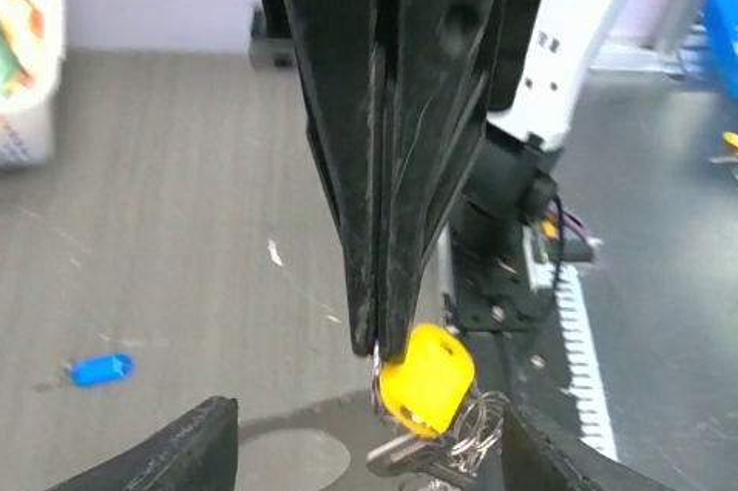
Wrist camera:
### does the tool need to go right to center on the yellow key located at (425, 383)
Yep

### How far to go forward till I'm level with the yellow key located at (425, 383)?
17 mm

